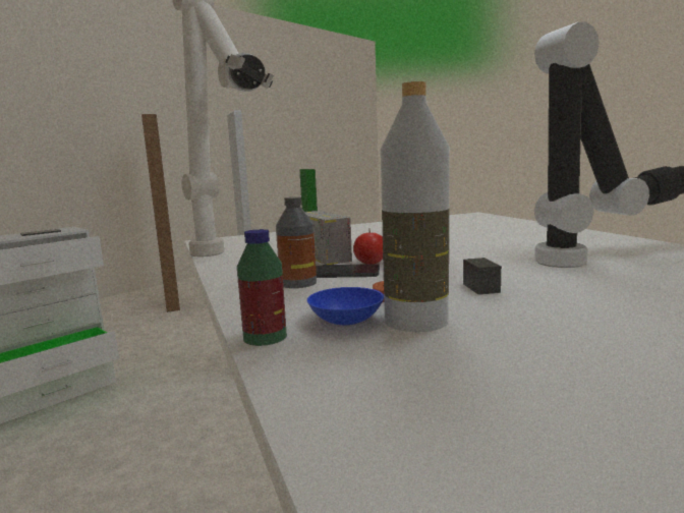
(1) What depth does the camera see the bowl at pixel (x=345, y=301) at? Answer in mm.
Solution: 707 mm.
(2) Depth-wise, which is further back, the bottle at pixel (x=296, y=245) or point (x=624, y=238)?
Solution: Point (x=624, y=238).
(3) Need depth of the phone at pixel (x=347, y=271) from the camera. Answer in mm.
Solution: 909 mm.
(4) How far off is point (x=119, y=421) from whoever took this picture? Answer in mm.
Solution: 2111 mm.
(5) Out of point (x=623, y=191) and point (x=243, y=208), which is closer in?
Solution: Point (x=623, y=191).
